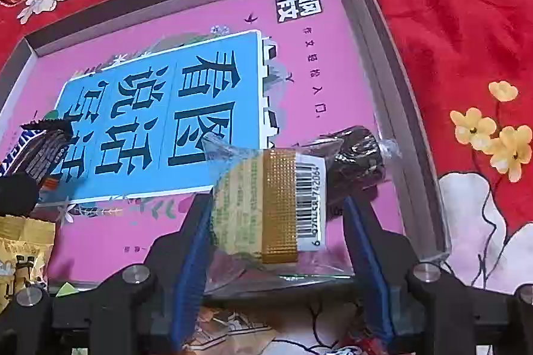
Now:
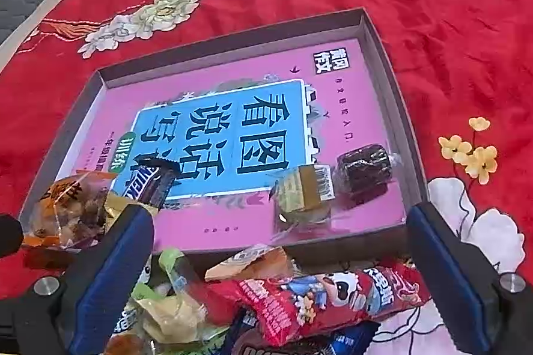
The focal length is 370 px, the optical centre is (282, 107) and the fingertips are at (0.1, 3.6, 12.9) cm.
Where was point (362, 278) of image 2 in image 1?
out of view
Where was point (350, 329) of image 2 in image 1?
out of view
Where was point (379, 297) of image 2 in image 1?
out of view
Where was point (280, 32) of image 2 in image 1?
out of view
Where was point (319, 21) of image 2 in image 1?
out of view
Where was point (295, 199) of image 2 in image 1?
[243, 206]
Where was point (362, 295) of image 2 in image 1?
out of view
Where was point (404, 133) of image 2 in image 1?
[401, 103]
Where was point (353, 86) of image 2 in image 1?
[327, 37]
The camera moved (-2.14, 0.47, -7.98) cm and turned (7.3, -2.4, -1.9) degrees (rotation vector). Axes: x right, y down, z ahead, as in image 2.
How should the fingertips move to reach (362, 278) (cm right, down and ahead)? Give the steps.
Match in image 1: out of view, so can't triangulate
Depth by eye ≈ 15.0 cm
Right of the camera ≈ 3.6 cm
Down from the camera ≈ 7.6 cm
From the fingertips = (right, down, depth) - fingertips = (3.6, 7.6, 15.0) - (0.1, 3.6, 12.9) = (3.5, 4.0, 2.1) cm
Between the fingers? no
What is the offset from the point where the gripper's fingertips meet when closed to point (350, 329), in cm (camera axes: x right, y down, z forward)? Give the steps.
Match in image 1: out of view, so can't triangulate
Depth by eye ≈ 15.2 cm
Right of the camera ≈ 3.3 cm
Down from the camera ≈ 10.6 cm
From the fingertips = (right, down, depth) - fingertips = (3.3, 10.6, 15.2) - (0.1, 3.6, 12.9) = (3.2, 7.0, 2.3) cm
Between the fingers? no
